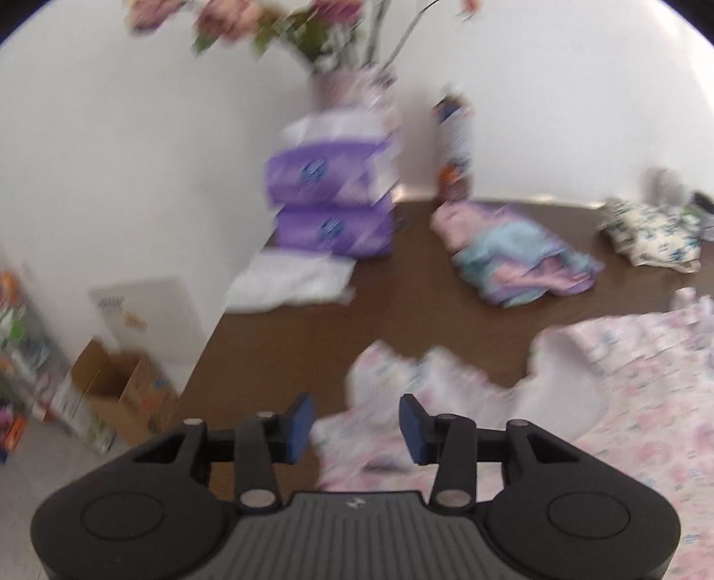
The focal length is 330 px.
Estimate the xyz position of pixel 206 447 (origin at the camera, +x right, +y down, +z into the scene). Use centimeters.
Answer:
(-4.4, 3.7, 8.6)

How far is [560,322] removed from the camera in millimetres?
291

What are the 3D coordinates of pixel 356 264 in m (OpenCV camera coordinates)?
(-0.001, -0.071, 0.401)

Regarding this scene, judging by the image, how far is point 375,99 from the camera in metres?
0.382

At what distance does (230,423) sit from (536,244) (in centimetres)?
36.9

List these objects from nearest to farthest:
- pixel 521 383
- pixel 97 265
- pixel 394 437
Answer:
pixel 394 437
pixel 521 383
pixel 97 265

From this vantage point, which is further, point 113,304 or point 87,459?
point 87,459

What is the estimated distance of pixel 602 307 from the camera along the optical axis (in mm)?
301

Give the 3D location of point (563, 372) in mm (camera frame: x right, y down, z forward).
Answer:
(173, 42, 236)

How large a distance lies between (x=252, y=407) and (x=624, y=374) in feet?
1.073

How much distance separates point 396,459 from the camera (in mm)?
190

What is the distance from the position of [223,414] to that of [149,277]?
2.342ft

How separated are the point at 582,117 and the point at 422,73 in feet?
1.030

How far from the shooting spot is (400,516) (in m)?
0.052

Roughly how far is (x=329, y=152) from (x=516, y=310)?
260 mm

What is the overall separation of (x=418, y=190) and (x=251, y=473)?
57.9 cm

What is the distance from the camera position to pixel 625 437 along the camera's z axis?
182mm

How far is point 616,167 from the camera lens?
18.29 inches

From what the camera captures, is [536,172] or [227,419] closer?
[227,419]

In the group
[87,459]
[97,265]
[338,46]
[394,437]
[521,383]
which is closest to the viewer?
[394,437]

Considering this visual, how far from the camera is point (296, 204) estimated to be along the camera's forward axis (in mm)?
367

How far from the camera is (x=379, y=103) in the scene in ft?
1.275

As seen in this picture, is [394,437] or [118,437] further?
[118,437]
